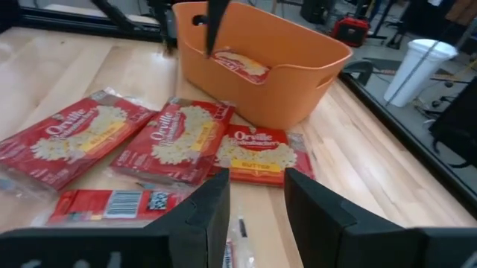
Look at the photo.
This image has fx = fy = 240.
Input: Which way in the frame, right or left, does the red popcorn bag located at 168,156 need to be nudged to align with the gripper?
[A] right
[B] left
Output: A
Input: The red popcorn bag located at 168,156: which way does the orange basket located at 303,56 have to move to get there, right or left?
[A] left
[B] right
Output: A
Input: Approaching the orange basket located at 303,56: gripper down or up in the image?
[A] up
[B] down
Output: A
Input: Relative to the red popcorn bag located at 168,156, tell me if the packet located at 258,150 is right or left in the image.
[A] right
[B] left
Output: A
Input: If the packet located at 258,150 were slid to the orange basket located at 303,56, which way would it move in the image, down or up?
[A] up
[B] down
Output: A
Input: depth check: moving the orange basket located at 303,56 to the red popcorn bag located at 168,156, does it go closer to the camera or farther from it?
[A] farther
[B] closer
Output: B
